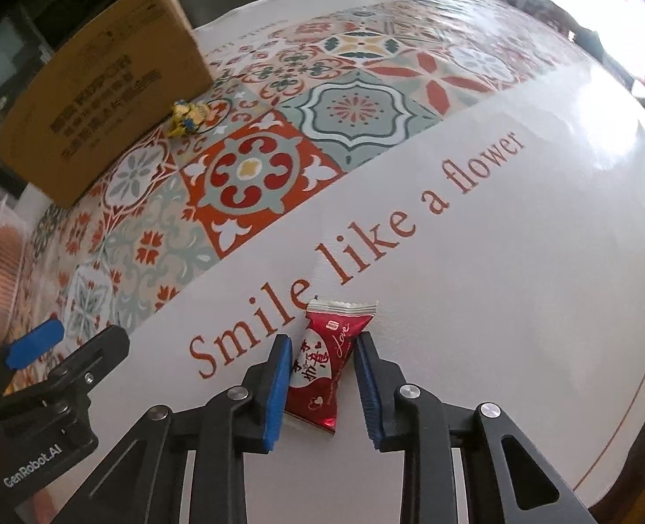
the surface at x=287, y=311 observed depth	13.7cm
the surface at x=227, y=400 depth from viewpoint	6.7cm
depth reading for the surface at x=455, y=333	12.0cm
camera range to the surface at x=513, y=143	15.5cm
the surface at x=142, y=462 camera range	4.4cm
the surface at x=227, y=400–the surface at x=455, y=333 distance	10.7cm
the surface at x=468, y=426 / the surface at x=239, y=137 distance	22.4cm
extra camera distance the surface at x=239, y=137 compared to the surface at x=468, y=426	13.2cm
